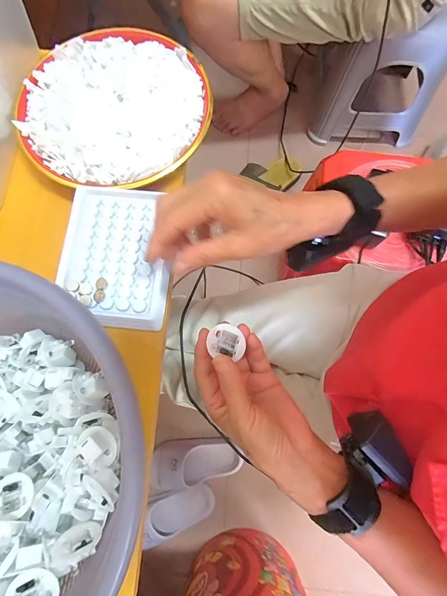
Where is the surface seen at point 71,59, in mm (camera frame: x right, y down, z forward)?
(-178, -278, 377)

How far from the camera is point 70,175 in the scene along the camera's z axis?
0.347 metres

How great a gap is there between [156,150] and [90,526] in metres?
0.363

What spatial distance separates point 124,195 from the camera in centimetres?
32.5

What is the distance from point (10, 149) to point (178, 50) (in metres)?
0.229

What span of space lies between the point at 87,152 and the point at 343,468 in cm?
39.2

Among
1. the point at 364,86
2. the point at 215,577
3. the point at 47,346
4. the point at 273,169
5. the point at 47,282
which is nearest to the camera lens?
the point at 47,282

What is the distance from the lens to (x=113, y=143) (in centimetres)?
35.6

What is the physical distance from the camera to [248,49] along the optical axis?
26.55 inches

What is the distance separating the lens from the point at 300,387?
457 mm

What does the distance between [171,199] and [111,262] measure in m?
0.101

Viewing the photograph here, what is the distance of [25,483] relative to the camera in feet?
0.780

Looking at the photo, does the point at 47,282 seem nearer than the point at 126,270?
Yes

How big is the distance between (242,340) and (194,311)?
26.7 centimetres

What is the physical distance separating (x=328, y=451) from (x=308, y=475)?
0.099 feet

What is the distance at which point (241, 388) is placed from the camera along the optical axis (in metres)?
0.244

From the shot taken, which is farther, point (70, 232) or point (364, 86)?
point (364, 86)

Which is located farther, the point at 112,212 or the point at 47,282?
the point at 112,212

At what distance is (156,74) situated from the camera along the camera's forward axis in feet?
1.214

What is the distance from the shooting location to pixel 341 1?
59.1 cm

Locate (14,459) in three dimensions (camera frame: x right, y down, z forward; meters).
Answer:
(-0.177, 0.136, 0.258)

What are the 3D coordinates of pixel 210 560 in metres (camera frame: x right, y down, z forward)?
(-0.027, 0.530, 0.613)

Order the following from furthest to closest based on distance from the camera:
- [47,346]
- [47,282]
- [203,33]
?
[203,33], [47,346], [47,282]
